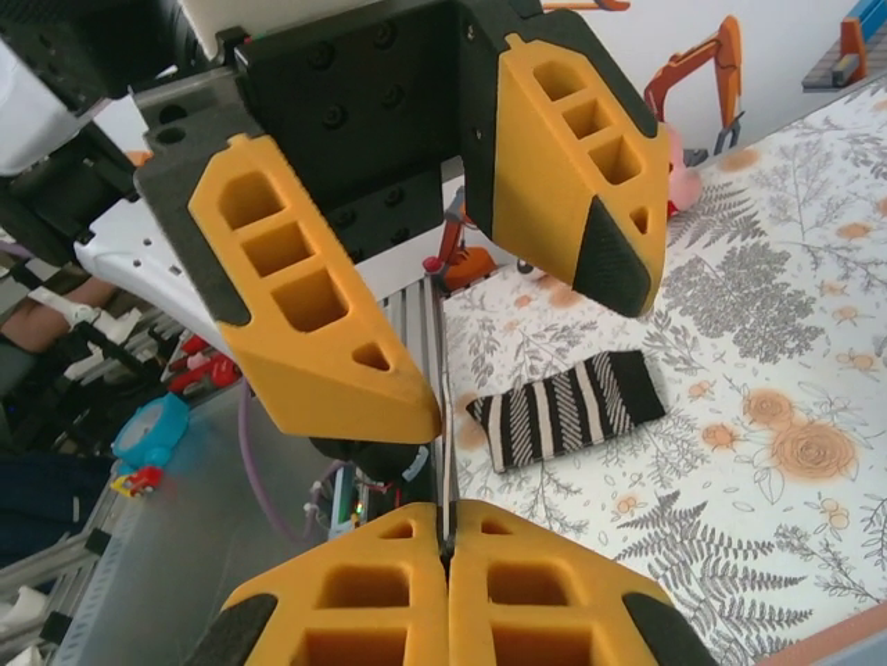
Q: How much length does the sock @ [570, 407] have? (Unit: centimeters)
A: ~14.6 cm
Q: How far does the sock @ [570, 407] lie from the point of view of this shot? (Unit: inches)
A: ~18.3 in
